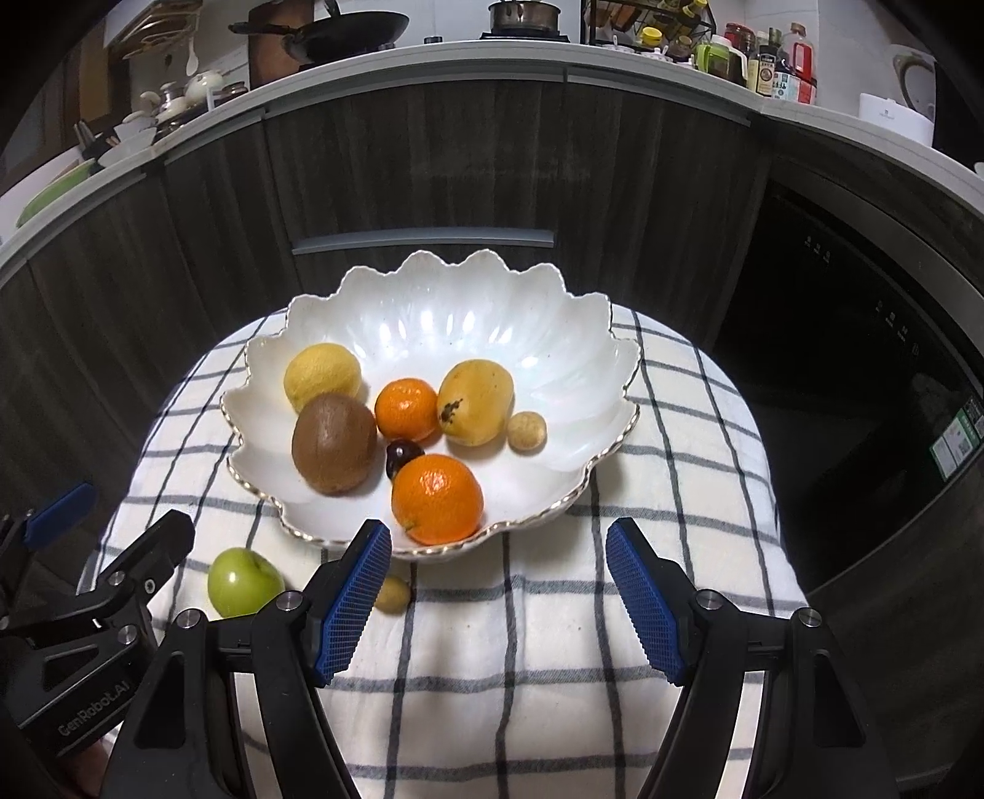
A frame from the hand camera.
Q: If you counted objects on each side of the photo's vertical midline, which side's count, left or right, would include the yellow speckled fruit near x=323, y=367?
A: left
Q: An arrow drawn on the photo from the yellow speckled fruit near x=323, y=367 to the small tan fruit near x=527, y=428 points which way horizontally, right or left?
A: right
